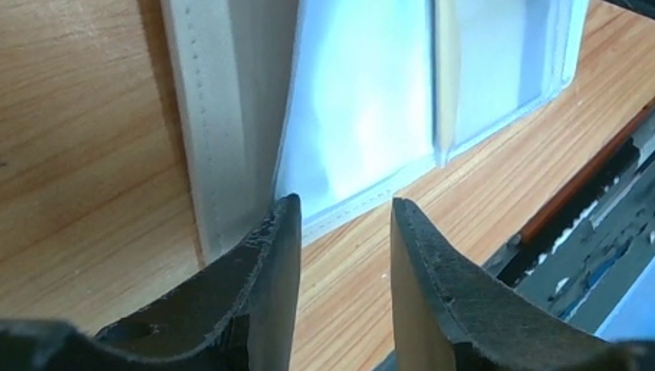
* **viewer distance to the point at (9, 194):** 10.9 cm
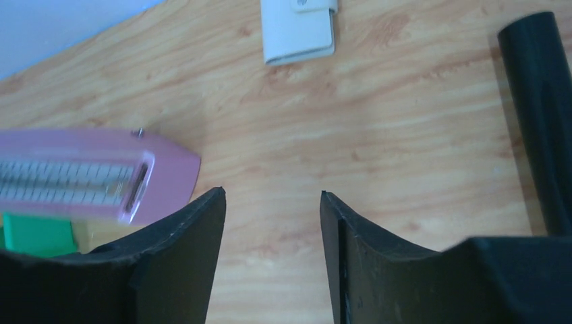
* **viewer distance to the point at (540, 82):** 21.4 cm
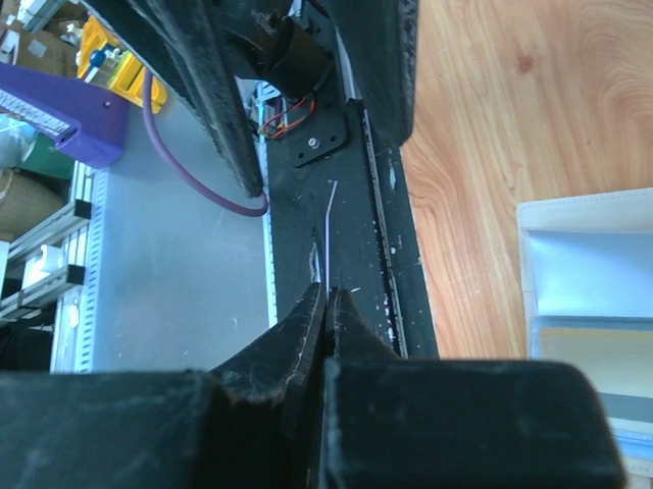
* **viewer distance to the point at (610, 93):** 28.3 cm
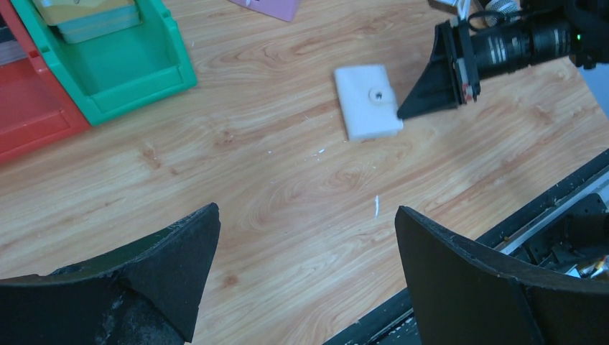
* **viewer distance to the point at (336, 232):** 39.8 cm
